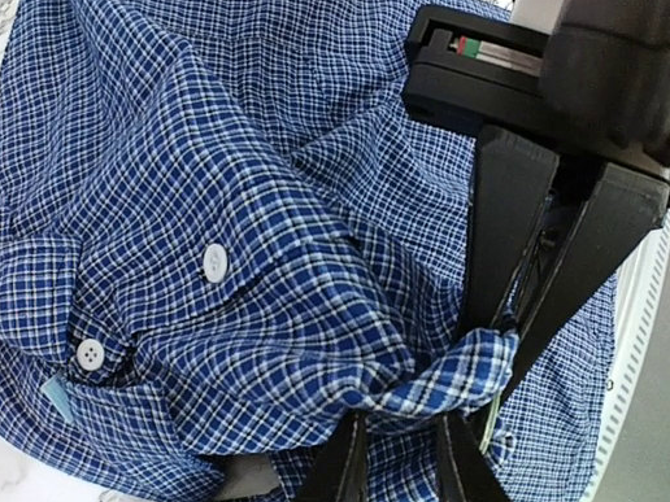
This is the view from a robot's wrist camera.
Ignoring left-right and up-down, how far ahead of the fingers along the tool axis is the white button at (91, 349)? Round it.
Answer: Approx. 4 cm
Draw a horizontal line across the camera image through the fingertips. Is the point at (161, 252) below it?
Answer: No
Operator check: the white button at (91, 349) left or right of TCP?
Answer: Left
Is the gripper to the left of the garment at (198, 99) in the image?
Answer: No
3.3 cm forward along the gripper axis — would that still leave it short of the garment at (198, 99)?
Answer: Yes
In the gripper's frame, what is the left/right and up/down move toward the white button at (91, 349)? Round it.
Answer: 12 cm left, then 2 cm down
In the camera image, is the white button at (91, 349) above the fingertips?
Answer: Yes
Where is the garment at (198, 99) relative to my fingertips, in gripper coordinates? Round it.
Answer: 7 cm left, then 6 cm up, then 8 cm forward
